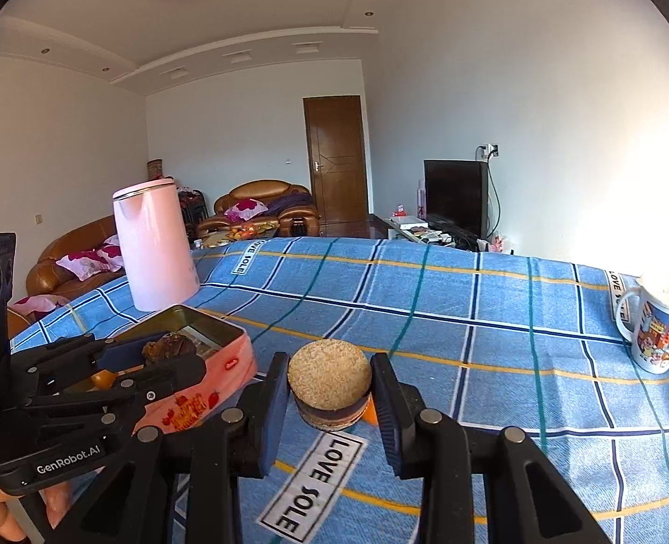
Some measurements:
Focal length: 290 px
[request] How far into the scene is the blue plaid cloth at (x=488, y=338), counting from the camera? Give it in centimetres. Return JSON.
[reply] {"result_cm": 28.3}
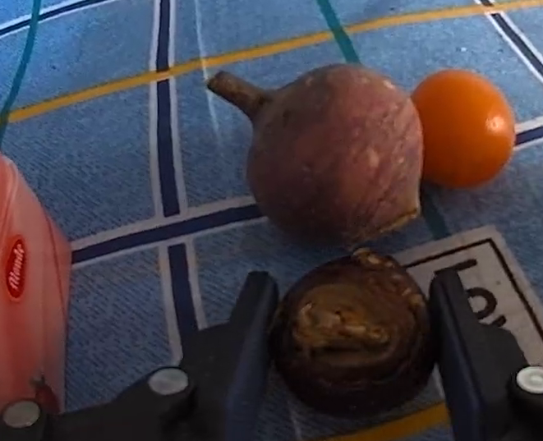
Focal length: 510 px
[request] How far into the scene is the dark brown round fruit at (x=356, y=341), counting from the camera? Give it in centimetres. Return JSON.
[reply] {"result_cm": 9.9}
